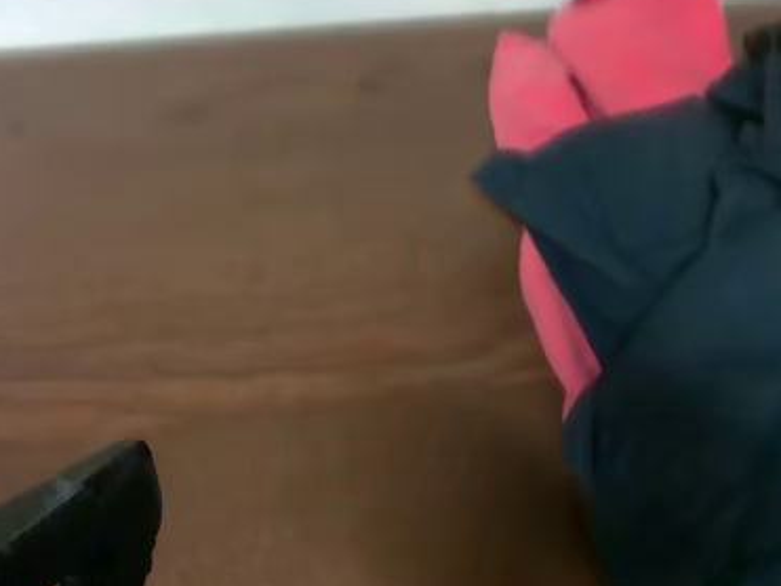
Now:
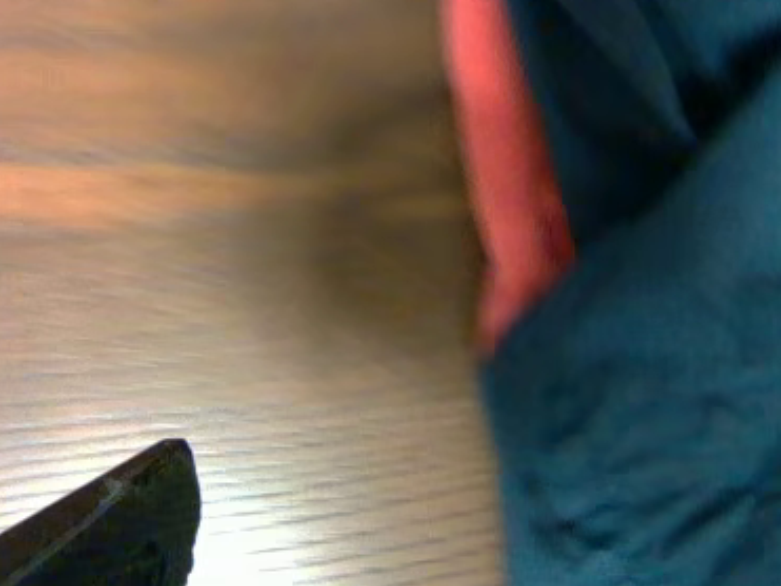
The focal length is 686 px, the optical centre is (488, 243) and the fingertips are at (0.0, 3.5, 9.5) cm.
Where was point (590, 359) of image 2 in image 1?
[619, 406]
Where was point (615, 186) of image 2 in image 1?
[619, 334]
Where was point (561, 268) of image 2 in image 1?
[595, 379]
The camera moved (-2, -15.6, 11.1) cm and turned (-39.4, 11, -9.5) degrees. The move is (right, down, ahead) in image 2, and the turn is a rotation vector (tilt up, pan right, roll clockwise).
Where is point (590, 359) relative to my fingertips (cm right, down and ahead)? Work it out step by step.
Same point in image 1: (619, 406)
Lens distortion: small
Corrected for the turn = (619, 406) rotated by (39.4, -11, 9.5) degrees = (498, -80)
Parallax in y = -80 - 359 = -439 px
Pixels from centre = -80 - 243 = -323 px
Depth = (focal length × move down - pixels from centre × move ahead) / parallax = (686 × (-15.6) - (-323) × 11.1) / (-439) = (-10701.6 - (-3585.3)) / (-439) = -7116.3 / (-439) = 16.2 cm
Right of the camera = (x - centre x) × depth / focal length = (590 - 488) × 16.2 / 686 = 2.4 cm
Down from the camera = (y - centre y) × depth / focal length = (359 - 243) × 16.2 / 686 = 2.7 cm
Offset = (right, down, depth) - fingertips = (2.4, 2.7, 16.2) - (0.0, 3.5, 9.5) = (2.4, -0.8, 6.7) cm
Would the fingertips close on that exact spot? no
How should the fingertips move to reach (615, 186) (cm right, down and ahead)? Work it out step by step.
Same point in image 1: (619, 334)
Lens distortion: small
Corrected for the turn = (619, 334) rotated by (39.4, -11, 9.5) degrees = (516, -166)
Parallax in y = -166 - 186 = -352 px
Pixels from centre = -166 - 243 = -409 px
Depth = (focal length × move down - pixels from centre × move ahead) / parallax = (686 × (-15.6) - (-409) × 11.1) / (-352) = (-10701.6 - (-4539.9)) / (-352) = -6161.7 / (-352) = 17.5 cm
Right of the camera = (x - centre x) × depth / focal length = (615 - 488) × 17.5 / 686 = 3.2 cm
Down from the camera = (y - centre y) × depth / focal length = (186 - 243) × 17.5 / 686 = -1.5 cm
Offset = (right, down, depth) - fingertips = (3.2, -1.5, 17.5) - (0.0, 3.5, 9.5) = (3.2, -5.0, 8.0) cm
Would the fingertips close on that exact spot? no
